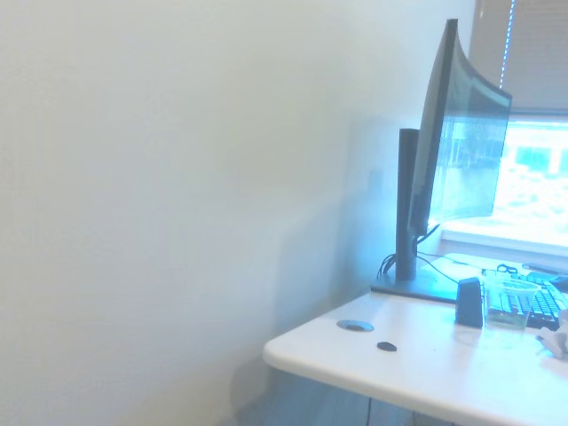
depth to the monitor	128cm
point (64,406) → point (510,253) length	183cm
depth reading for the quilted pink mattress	No quilted pink mattress visible
